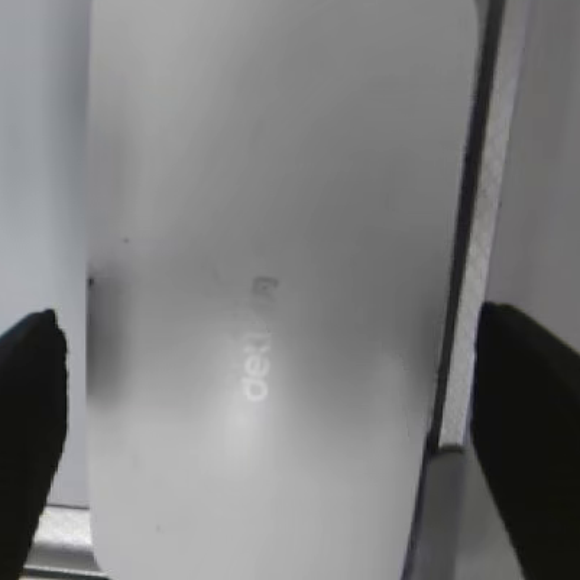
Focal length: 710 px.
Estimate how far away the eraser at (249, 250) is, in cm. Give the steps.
True size ≈ 6.3 cm
Edge pixels: (89, 247), (449, 254)
Size in pixels = √((449 − 89)² + (254 − 247)²) = 360 px
Distance from the camera = focal length × true size ÷ size in pixels = 710 × 6.3 ÷ 360 = 12.4 cm
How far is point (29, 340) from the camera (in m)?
0.104
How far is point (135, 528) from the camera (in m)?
0.140
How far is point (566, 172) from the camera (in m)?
0.153
